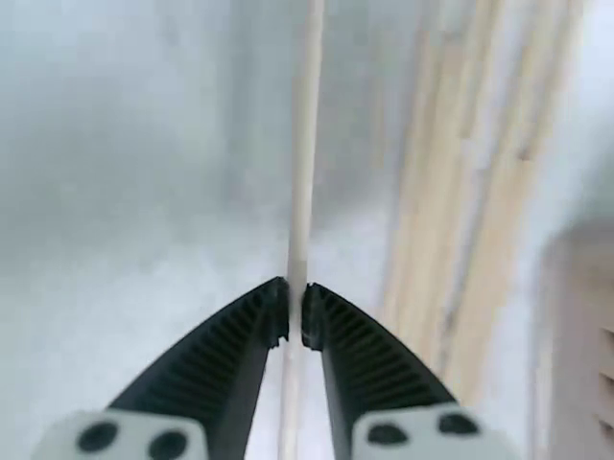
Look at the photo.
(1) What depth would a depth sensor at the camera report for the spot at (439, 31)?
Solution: I'd say 5.6 inches.
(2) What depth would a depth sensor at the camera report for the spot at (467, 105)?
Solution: I'd say 5.9 inches.
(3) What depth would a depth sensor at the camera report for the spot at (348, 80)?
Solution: I'd say 5.6 inches.
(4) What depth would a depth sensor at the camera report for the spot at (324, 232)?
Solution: I'd say 6.0 inches.
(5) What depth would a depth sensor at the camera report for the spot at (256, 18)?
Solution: I'd say 5.2 inches.
